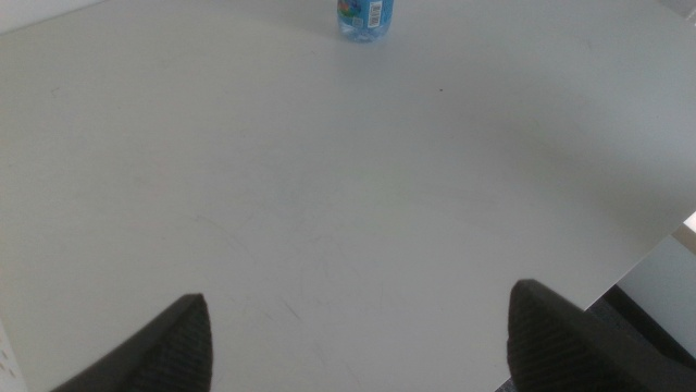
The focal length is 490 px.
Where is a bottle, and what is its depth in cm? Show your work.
Pixel: (363, 31)
Opposite edges: (338, 21), (389, 21)
Span in the image = 389 - 338 = 51 px
Actual span ≈ 5.7 cm
Distance = focal length × actual span / span in the image = 490 × 5.7 / 51 = 54.8 cm
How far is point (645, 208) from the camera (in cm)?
45.7
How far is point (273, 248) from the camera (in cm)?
41.9
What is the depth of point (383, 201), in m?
0.45
